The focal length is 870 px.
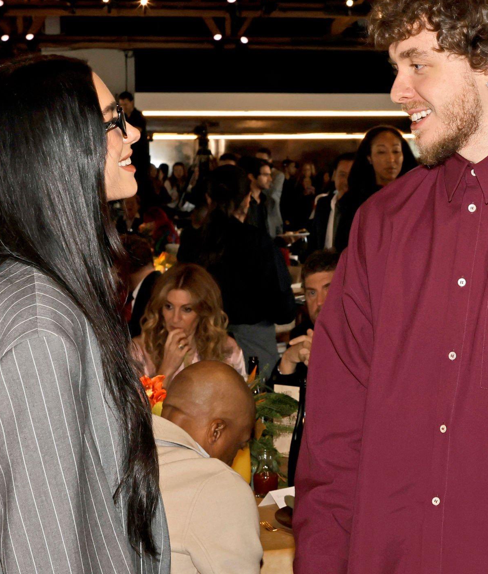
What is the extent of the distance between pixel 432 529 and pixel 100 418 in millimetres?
650

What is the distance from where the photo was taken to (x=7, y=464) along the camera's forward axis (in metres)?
1.05

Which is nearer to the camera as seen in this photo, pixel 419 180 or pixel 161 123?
pixel 419 180

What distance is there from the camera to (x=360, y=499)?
61.2 inches

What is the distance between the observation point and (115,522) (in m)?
1.15

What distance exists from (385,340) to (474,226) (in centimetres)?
26

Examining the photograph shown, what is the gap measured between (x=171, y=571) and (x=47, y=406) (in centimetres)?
95

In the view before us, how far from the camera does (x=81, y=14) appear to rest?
1249 centimetres

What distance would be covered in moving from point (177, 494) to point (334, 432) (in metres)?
0.45

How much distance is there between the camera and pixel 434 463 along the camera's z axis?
1.49 metres

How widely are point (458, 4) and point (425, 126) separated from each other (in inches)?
8.7

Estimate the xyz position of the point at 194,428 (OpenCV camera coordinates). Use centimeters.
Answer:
(-13, 38, 232)

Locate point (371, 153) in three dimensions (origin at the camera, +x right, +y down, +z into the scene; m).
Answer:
(0.69, -0.73, 4.75)

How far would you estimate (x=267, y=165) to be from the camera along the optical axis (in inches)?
379

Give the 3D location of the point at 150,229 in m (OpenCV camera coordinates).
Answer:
(-0.77, -0.47, 7.21)

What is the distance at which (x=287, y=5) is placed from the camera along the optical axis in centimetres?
1308

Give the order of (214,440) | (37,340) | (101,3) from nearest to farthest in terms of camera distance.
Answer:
(37,340), (214,440), (101,3)

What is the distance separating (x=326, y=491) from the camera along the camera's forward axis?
5.36 feet

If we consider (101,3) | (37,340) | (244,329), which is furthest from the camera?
(101,3)

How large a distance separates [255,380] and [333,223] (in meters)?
2.93

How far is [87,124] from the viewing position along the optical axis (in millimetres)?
1214

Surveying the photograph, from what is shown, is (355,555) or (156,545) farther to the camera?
(355,555)

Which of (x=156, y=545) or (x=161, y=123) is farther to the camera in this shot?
(x=161, y=123)
